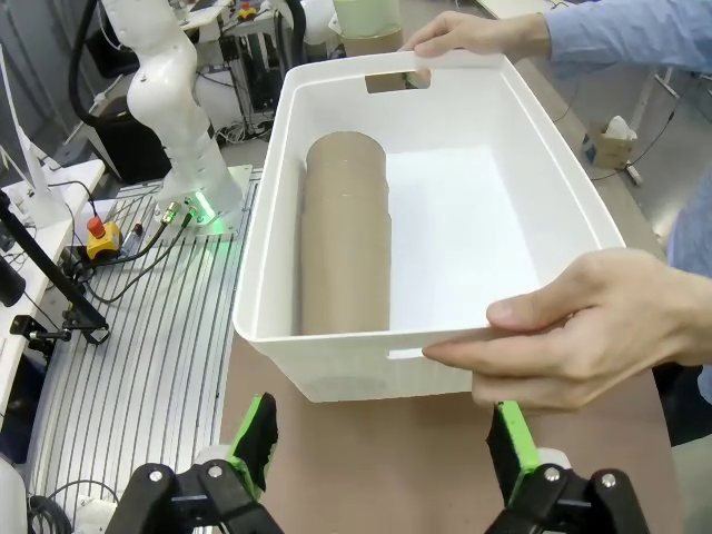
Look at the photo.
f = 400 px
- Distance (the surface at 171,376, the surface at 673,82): 462.8cm
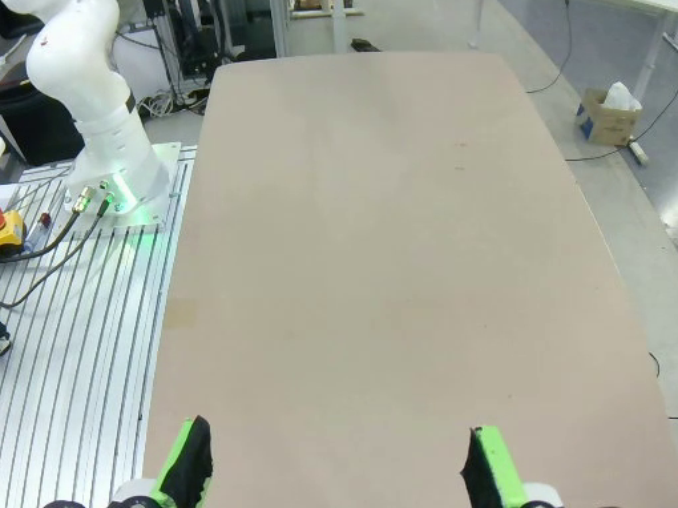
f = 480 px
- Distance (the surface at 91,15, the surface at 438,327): 65.6cm
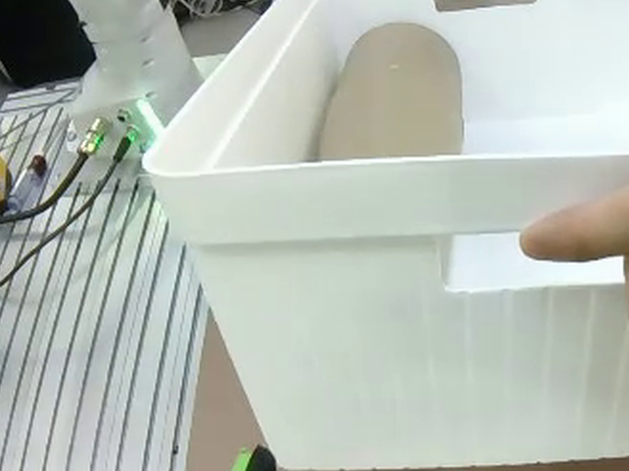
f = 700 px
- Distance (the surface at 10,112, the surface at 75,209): 29.7cm
